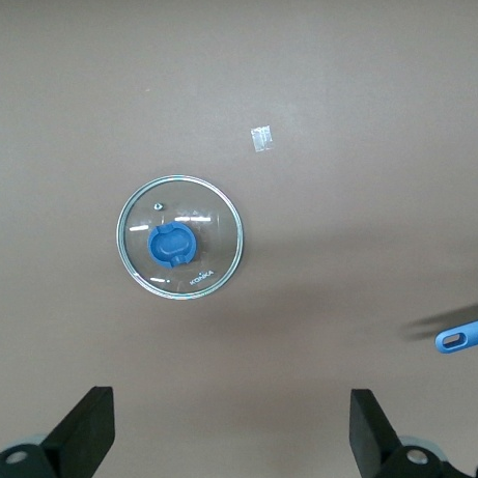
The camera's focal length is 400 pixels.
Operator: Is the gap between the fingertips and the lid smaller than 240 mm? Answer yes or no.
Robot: no
